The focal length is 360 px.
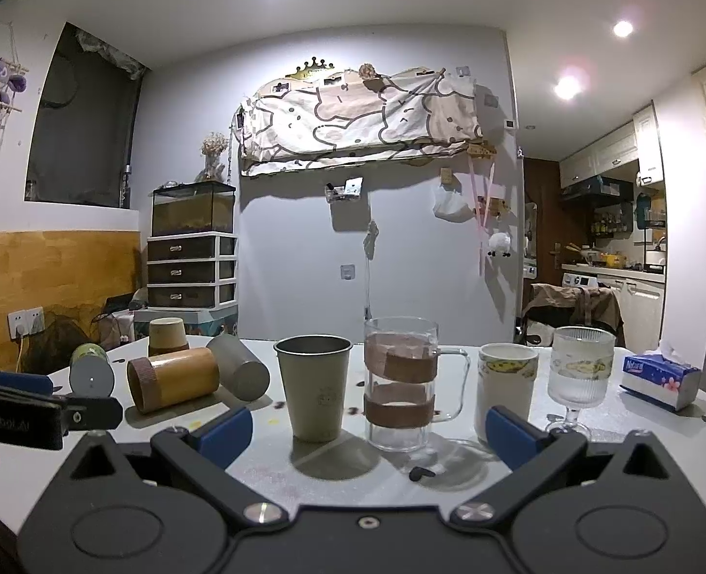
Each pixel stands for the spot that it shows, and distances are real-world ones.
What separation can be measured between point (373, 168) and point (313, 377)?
3.617ft

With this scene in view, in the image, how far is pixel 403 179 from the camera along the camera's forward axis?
1.283 meters

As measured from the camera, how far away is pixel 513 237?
1226 millimetres

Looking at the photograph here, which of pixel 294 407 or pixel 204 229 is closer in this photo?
pixel 294 407

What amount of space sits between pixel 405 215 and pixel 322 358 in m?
1.042

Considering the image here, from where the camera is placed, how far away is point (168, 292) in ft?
4.040

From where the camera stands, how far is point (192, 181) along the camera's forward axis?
4.638 ft

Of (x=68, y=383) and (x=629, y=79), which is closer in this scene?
(x=68, y=383)

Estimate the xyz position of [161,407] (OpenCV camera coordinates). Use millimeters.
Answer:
(-245, 146, 395)

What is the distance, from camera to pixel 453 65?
3.969ft

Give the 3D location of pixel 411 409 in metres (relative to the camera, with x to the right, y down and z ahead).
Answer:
(0.055, 0.115, 0.323)

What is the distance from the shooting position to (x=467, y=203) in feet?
4.087

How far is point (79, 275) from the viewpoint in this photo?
1102mm

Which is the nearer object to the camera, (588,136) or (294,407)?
(294,407)

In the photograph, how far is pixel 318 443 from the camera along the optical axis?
1.138 feet

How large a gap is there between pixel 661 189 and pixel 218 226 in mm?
2401

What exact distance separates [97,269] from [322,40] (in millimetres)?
1315

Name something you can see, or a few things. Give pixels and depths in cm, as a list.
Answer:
- silver cup [238,366]: 43.8 cm
- bamboo cup [172,378]: 40.3 cm
- green cup [91,371]: 39.7 cm
- tissue pack [661,378]: 34.7 cm
